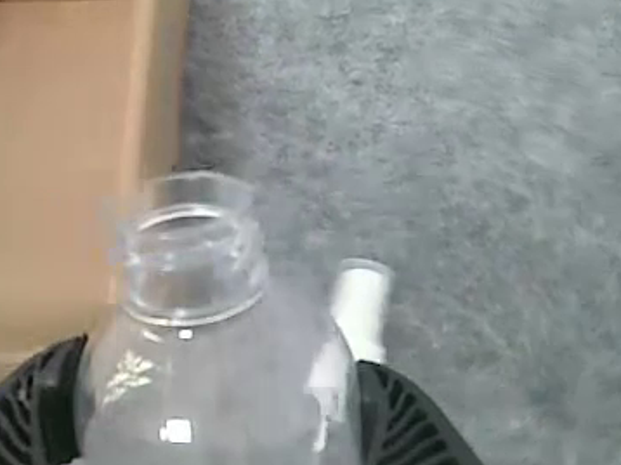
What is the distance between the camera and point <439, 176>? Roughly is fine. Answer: Estimated at 29 cm.
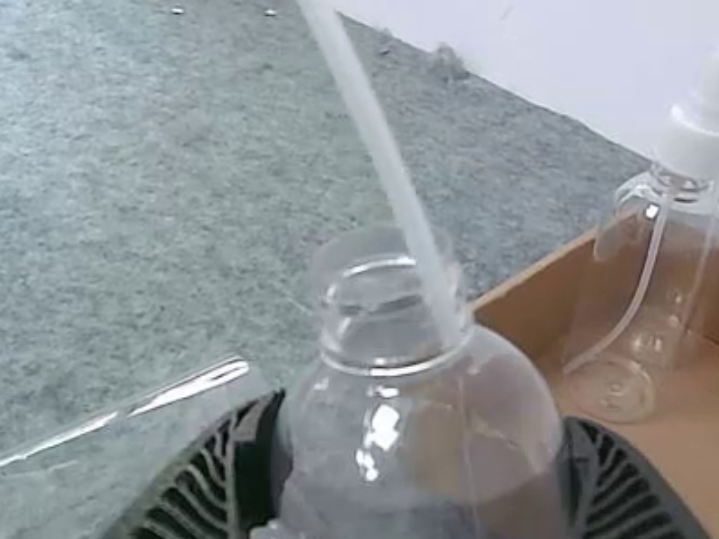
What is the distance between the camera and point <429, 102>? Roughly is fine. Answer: Estimated at 53 cm.
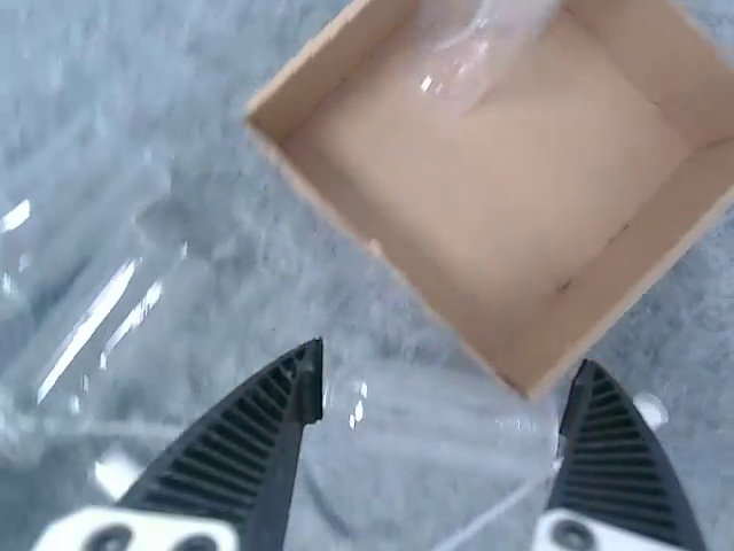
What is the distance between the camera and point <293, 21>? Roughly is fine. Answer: Estimated at 25 cm.
